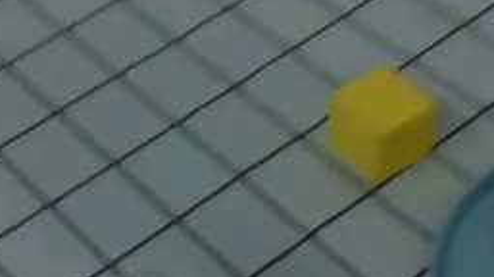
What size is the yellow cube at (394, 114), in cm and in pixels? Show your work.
True span: about 5.1 cm
Edges: (334, 149), (428, 96)
Apparent span = sqrt((428 - 334)^2 + (149 - 96)^2) = 108 px
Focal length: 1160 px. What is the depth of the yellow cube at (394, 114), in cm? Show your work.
Depth = focal length * true span / apparent span = 1160 * 5.1 / 108 = 54.8 cm
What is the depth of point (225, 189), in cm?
55.9
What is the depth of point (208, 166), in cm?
57.0
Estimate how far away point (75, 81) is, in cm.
61.5
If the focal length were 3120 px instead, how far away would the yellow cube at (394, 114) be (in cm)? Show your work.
Depth = focal length * true span / apparent span = 3120 * 5.1 / 108 = 147.3 cm
